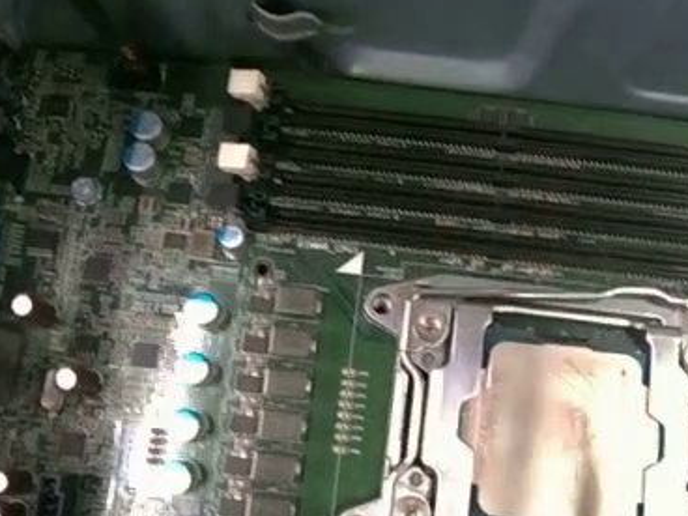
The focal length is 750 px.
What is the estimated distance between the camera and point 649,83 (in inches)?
7.61

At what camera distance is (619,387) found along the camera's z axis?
0.179 metres

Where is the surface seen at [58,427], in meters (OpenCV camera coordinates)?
(-0.071, 0.042, 0.186)

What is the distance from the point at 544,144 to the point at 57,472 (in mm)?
151

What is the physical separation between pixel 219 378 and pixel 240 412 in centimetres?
1.0

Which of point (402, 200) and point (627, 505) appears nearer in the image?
point (627, 505)

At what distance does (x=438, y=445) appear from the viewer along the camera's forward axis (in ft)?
0.584

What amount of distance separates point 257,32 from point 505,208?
0.080m

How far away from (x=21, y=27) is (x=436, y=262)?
0.121m

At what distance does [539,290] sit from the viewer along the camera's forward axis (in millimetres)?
191

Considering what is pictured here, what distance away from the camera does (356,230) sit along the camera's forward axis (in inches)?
7.68

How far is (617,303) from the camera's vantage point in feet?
0.622

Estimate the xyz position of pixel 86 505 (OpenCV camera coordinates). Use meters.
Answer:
(-0.063, 0.061, 0.181)

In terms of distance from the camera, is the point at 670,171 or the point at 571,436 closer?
the point at 571,436

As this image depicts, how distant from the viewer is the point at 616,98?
20.1 centimetres

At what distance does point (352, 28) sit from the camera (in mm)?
196

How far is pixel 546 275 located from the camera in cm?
19.3

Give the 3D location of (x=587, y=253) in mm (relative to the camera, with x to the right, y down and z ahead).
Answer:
(65, -1, 194)

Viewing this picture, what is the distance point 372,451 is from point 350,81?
10.1cm
